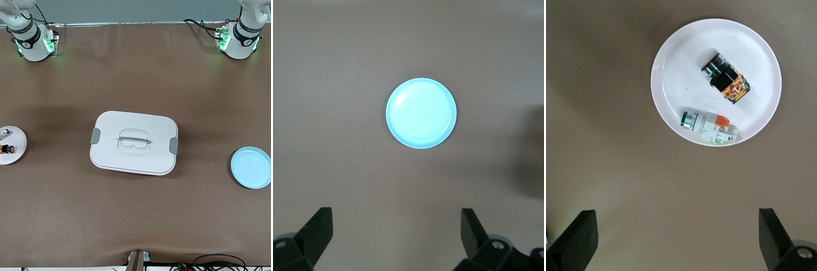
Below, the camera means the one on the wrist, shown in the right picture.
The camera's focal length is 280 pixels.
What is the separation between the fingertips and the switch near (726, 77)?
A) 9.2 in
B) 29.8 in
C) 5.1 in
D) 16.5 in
A) 9.2 in
